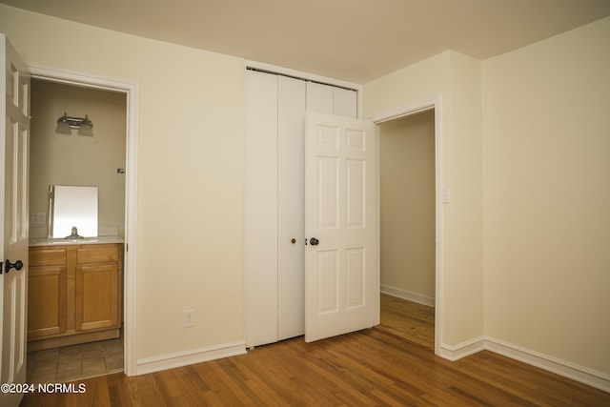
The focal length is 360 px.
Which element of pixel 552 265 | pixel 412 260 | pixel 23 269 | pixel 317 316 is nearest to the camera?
pixel 23 269

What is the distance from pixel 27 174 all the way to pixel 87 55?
93 centimetres

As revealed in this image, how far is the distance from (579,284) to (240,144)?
2.83 meters

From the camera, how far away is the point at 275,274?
3297mm

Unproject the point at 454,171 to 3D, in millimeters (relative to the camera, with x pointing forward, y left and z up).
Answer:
(3027, -1256, 273)

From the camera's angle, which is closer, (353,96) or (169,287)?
(169,287)

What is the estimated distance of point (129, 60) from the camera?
270cm

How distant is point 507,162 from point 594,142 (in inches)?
23.9

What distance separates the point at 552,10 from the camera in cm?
234

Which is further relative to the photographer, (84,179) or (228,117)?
(84,179)

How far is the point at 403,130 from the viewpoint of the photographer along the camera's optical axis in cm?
493

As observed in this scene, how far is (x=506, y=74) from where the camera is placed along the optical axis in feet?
10.1

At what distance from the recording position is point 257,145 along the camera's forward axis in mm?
3242

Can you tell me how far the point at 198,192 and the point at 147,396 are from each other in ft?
4.87

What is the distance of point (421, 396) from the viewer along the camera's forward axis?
2.34 meters

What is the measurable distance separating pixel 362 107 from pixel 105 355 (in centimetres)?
339

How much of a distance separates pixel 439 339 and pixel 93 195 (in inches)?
146

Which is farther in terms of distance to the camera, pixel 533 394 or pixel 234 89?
pixel 234 89

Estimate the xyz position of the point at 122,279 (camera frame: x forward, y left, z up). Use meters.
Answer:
(3.62, 1.84, -0.77)

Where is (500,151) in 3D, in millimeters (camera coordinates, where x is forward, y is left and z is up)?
(3102, -1689, 452)

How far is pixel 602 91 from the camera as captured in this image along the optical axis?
98.9 inches

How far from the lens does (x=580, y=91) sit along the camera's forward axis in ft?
8.59

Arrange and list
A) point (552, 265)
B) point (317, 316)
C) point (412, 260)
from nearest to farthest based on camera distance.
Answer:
1. point (552, 265)
2. point (317, 316)
3. point (412, 260)
